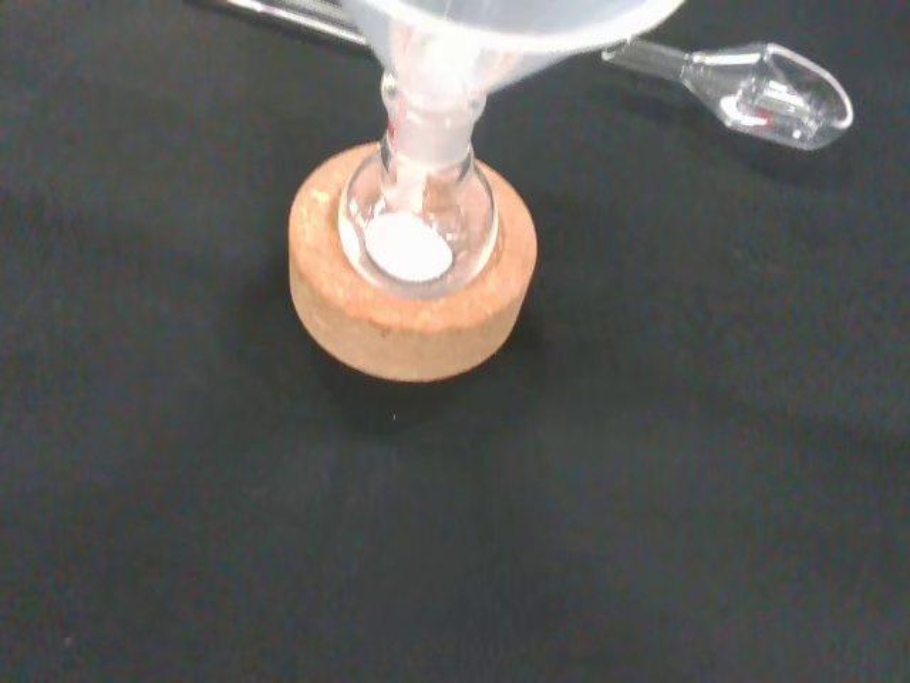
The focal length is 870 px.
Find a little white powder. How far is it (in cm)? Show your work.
Position in the image: (410, 249)
Opposite edges: (376, 217), (436, 278)
Size in the image = √((436 - 376)² + (278 - 217)²) = 86 px
Actual size ≈ 2.5 cm
Depth = focal length × actual size / size in the image = 870 × 2.5 / 86 = 25.3 cm
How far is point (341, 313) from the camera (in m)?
0.253
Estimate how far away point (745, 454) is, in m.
0.283
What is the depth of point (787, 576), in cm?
26.2
